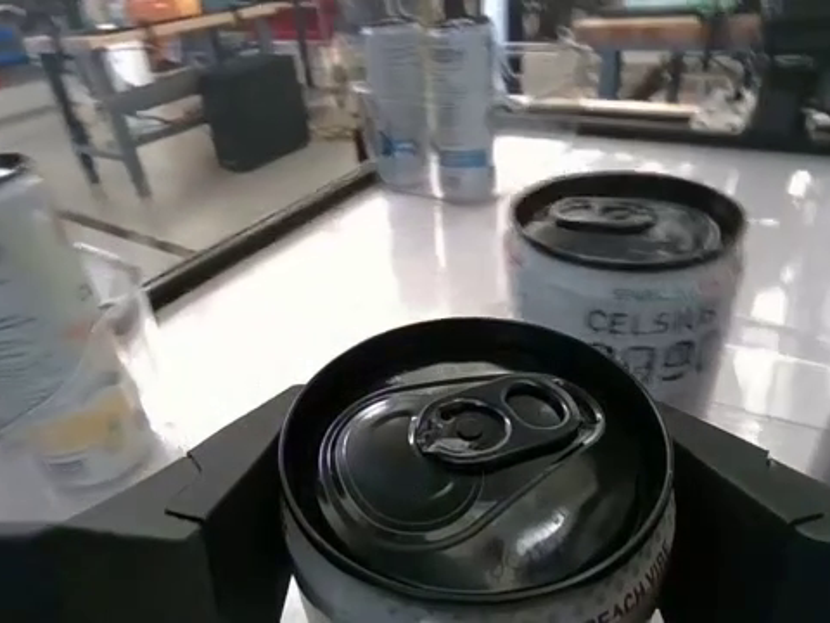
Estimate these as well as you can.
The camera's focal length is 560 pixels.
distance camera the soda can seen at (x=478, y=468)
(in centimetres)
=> 7 cm
